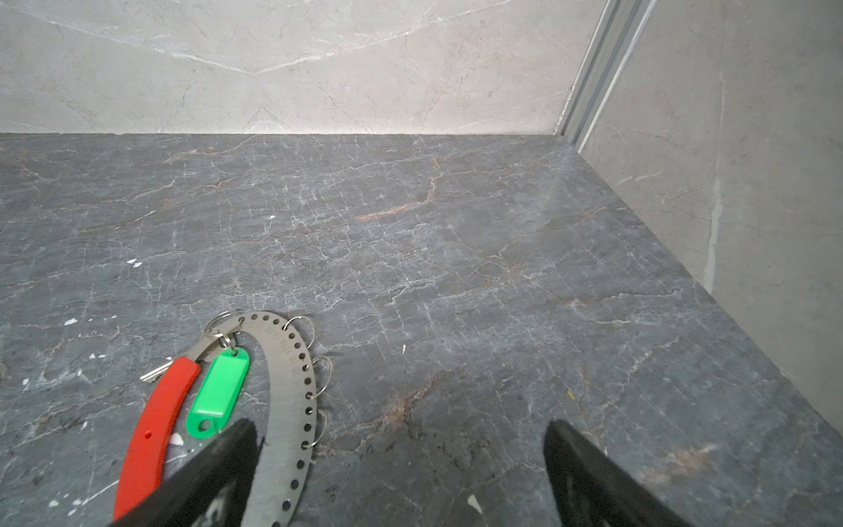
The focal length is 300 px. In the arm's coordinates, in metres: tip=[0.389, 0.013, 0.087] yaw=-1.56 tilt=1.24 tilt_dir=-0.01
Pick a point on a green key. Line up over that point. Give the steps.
Green key: pixel (218, 392)
Going straight down, the gripper lands at: (391, 485)
Error right in the picture ≈ -0.104 m
Error up in the picture ≈ 0.042 m
Picture right, in the arm's axes = (cos(yaw), sin(yaw)) = (cos(-1.56), sin(-1.56)) = (0.011, -1.000)
Picture up, in the arm's axes = (-sin(yaw), cos(yaw)) = (1.000, 0.011)
Move = error right × picture right + error up × picture up = -0.104 × (0.011, -1.000) + 0.042 × (1.000, 0.011) = (0.041, 0.104) m
Goal = tip + move = (0.389, 0.013) + (0.041, 0.104) = (0.430, 0.117) m
Distance to move = √(0.041² + 0.104²) = 0.112 m
Lined up before moving (within 0.02 m)? 0.112 ≥ 0.02, so no
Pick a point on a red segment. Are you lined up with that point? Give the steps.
Red segment: pixel (155, 428)
Going straight down, the gripper lands at: (391, 485)
Error right in the picture ≈ -0.128 m
Error up in the picture ≈ 0.022 m
Picture right, in the arm's axes = (cos(yaw), sin(yaw)) = (cos(-1.56), sin(-1.56)) = (0.011, -1.000)
Picture up, in the arm's axes = (-sin(yaw), cos(yaw)) = (1.000, 0.011)
Move = error right × picture right + error up × picture up = -0.128 × (0.011, -1.000) + 0.022 × (1.000, 0.011) = (0.021, 0.128) m
Goal = tip + move = (0.389, 0.013) + (0.021, 0.128) = (0.410, 0.141) m
Distance to move = √(0.021² + 0.128²) = 0.130 m
Lined up (within 0.02 m)? 0.130 ≥ 0.02, so no
